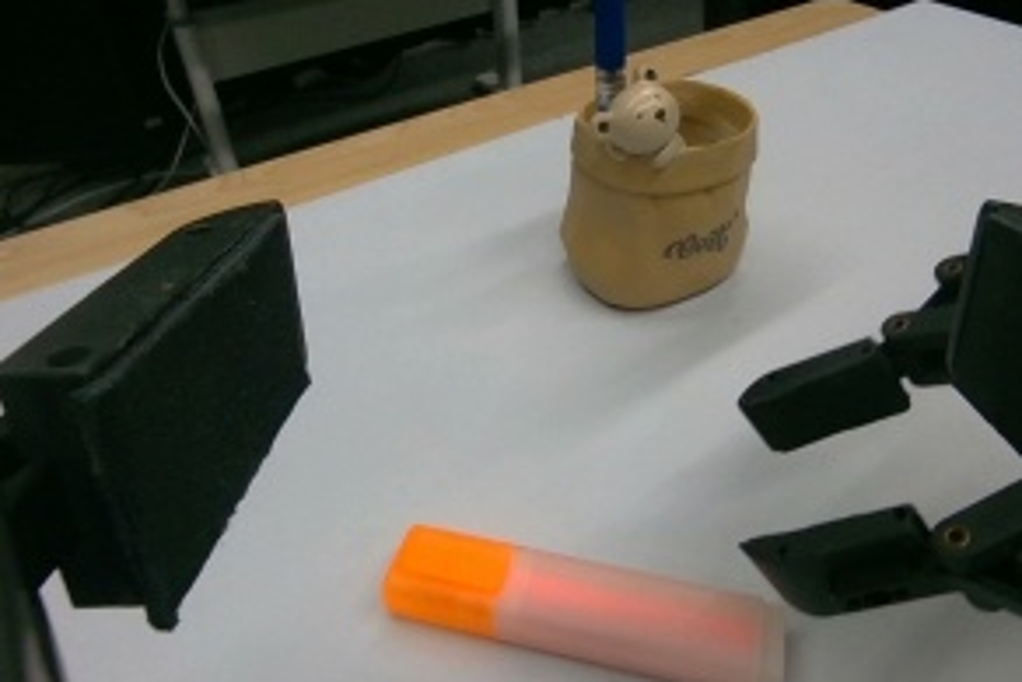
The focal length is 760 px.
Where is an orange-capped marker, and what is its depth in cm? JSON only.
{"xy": [659, 627], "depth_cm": 20.9}
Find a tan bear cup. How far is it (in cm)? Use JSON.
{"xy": [652, 229], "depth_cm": 31.3}
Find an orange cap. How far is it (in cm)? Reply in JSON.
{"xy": [453, 564], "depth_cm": 22.2}
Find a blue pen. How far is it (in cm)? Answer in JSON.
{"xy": [603, 57], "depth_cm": 28.9}
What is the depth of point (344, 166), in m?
0.491
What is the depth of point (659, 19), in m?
2.548
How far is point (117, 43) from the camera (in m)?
1.522
